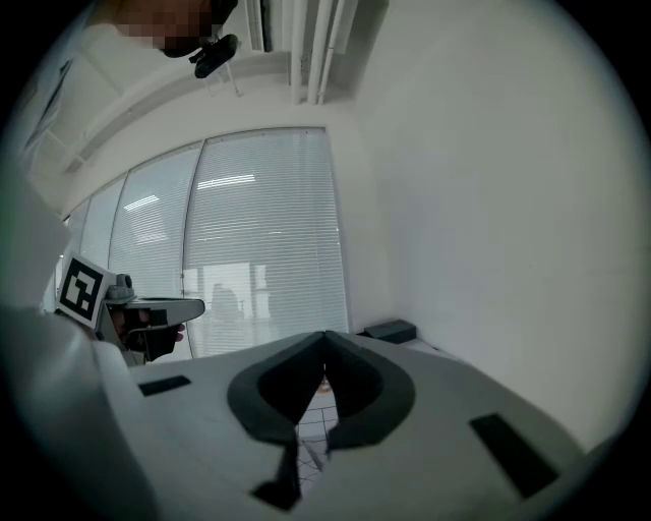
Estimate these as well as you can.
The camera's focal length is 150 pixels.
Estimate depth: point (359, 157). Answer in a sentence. Relative to the camera, point (359, 157) sits at a depth of 1.065 m.
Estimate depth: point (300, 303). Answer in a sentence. Relative to the camera, point (300, 303) sits at a depth of 0.890 m.
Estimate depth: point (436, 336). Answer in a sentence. Relative to the camera, point (436, 336) sits at a depth of 0.545 m.
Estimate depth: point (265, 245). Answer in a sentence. Relative to the camera, point (265, 245) sits at a depth of 0.906 m.
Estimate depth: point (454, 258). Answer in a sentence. Relative to the camera, point (454, 258) sits at a depth of 0.473 m.
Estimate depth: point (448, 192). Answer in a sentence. Relative to the camera, point (448, 192) sits at a depth of 0.464 m.
